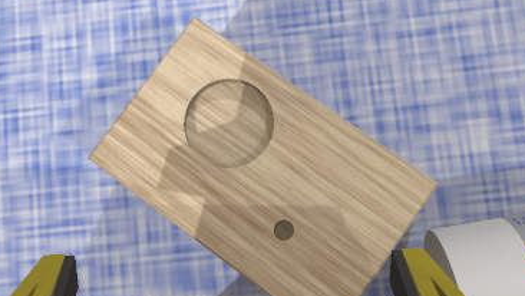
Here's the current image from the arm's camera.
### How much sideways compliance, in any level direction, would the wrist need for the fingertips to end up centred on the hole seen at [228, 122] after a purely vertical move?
30mm

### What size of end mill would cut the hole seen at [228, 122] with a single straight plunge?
20mm

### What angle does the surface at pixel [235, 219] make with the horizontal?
0 deg

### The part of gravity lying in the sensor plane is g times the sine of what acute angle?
9 deg

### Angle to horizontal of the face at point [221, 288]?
0 deg

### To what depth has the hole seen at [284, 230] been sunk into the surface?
8mm

